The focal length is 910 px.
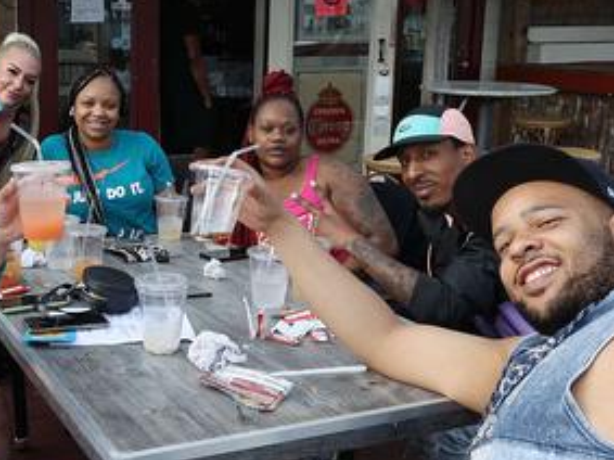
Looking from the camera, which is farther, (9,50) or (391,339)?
(9,50)

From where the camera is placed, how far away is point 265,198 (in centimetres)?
205

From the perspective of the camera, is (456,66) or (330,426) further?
(456,66)

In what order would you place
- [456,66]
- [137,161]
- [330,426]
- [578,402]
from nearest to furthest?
1. [578,402]
2. [330,426]
3. [137,161]
4. [456,66]

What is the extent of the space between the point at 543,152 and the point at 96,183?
2100 mm

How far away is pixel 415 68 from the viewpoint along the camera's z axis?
783 cm

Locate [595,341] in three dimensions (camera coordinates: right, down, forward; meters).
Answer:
(0.42, 0.16, 1.36)

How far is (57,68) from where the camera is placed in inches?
257

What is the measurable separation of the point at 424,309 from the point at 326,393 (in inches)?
18.7

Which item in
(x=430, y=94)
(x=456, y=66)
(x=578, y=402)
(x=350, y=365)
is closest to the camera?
(x=578, y=402)

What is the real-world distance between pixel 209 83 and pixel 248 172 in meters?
5.79

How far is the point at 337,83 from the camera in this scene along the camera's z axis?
23.4 ft

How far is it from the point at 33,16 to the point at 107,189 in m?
3.32

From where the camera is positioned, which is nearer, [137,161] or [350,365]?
[350,365]

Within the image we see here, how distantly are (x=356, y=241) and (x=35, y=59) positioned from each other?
2.04 m

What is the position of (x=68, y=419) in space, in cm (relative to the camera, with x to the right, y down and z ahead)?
(-46, 37, 171)

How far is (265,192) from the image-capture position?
2.03 metres

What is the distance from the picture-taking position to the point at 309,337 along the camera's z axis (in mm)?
2188

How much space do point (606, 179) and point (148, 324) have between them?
0.99 m

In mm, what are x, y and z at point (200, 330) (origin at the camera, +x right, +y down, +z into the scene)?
(-262, 247, 2209)

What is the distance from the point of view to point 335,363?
2.04 metres

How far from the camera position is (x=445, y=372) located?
1.89 meters

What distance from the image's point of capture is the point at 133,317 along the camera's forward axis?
2.27 metres
